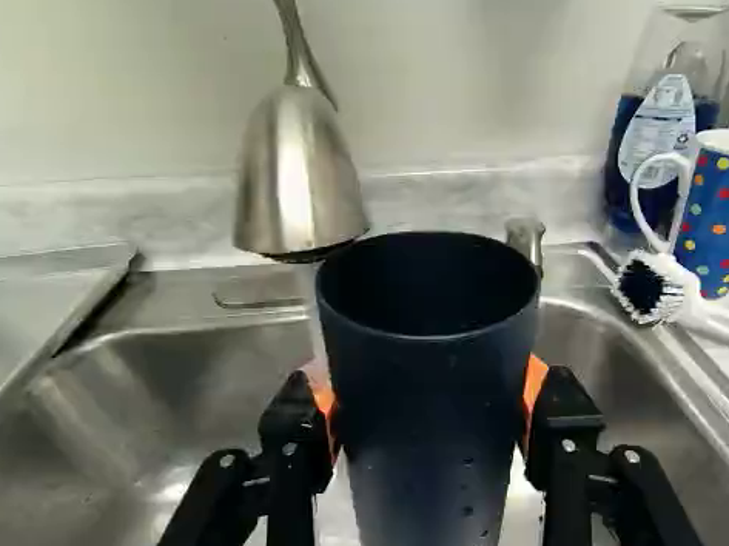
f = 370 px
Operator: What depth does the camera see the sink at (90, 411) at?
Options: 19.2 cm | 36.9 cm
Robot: 36.9 cm
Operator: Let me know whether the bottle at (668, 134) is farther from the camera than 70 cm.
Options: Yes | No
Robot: No
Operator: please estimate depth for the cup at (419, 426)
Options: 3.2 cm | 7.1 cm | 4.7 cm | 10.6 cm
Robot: 10.6 cm
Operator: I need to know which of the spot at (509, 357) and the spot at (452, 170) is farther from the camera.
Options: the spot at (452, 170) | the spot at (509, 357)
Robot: the spot at (452, 170)
